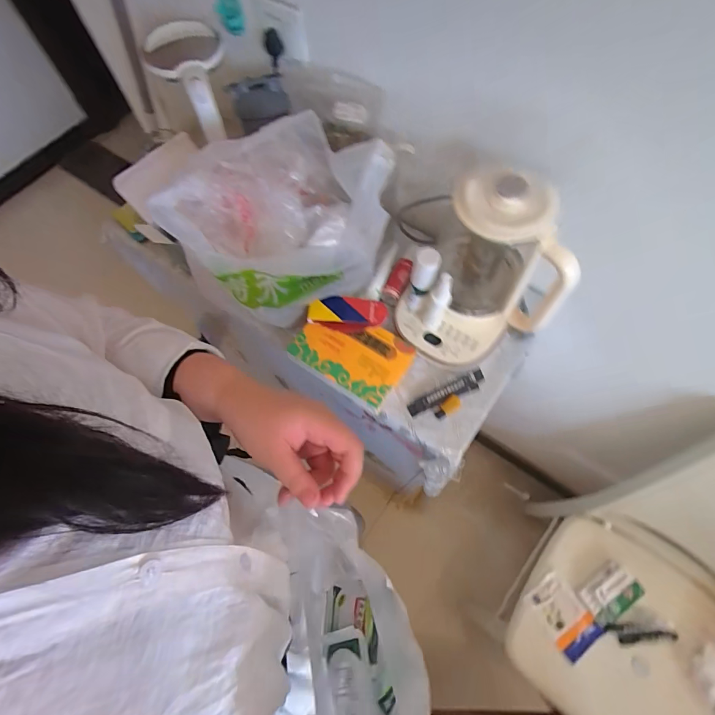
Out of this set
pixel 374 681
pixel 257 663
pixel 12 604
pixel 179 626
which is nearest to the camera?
pixel 12 604

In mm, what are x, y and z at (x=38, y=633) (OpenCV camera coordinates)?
(-137, 118, 168)

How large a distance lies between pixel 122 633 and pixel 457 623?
1.572 meters

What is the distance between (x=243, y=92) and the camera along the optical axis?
24.01 inches

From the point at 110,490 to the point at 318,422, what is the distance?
0.508 feet

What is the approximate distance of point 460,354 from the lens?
61.8 centimetres

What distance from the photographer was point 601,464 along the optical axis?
3.242 feet

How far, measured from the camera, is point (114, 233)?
758 millimetres

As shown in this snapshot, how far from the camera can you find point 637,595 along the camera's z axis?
87.8 cm

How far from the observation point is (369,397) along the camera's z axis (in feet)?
1.899

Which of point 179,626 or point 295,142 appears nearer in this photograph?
point 179,626

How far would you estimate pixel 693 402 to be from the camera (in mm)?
687

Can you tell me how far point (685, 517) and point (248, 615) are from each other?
958 mm

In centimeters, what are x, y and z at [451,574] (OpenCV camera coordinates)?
(35.5, 82.1, 147.9)

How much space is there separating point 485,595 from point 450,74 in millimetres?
1542

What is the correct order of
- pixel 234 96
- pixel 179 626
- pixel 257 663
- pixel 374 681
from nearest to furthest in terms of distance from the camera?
1. pixel 179 626
2. pixel 257 663
3. pixel 374 681
4. pixel 234 96

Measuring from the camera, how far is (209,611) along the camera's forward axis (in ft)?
0.737

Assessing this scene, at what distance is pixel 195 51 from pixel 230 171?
0.174 meters

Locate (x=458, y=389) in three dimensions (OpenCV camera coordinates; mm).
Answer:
(159, 51, 618)

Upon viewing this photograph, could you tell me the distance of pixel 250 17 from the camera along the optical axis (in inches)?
24.72

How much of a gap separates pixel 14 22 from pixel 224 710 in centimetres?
224.4

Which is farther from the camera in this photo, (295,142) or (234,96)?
(234,96)

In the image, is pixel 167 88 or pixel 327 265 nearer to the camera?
pixel 327 265
